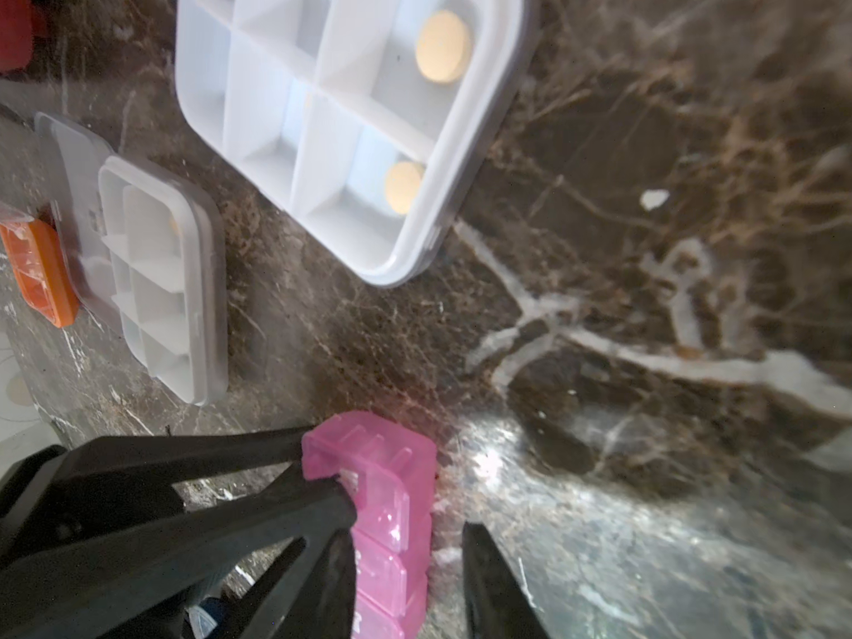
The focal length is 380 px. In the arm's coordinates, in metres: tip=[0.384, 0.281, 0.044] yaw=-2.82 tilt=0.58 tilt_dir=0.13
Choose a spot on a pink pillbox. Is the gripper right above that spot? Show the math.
Pink pillbox: pixel (384, 492)
Going straight down, the gripper lands at: (463, 474)
Error right in the picture ≈ -0.014 m
Error up in the picture ≈ 0.003 m
Picture right, in the arm's axes = (cos(yaw), sin(yaw)) = (cos(-2.82), sin(-2.82)) = (-0.949, -0.316)
Picture up, in the arm's axes = (-sin(yaw), cos(yaw)) = (0.316, -0.949)
Move = error right × picture right + error up × picture up = -0.014 × (-0.949, -0.316) + 0.003 × (0.316, -0.949) = (0.014, 0.002) m
Goal = tip + move = (0.384, 0.281) + (0.014, 0.002) = (0.398, 0.283) m
Distance to move = √(0.014² + 0.002²) = 0.014 m
Lined up (within 0.02 m)? 0.014 < 0.02, so yes
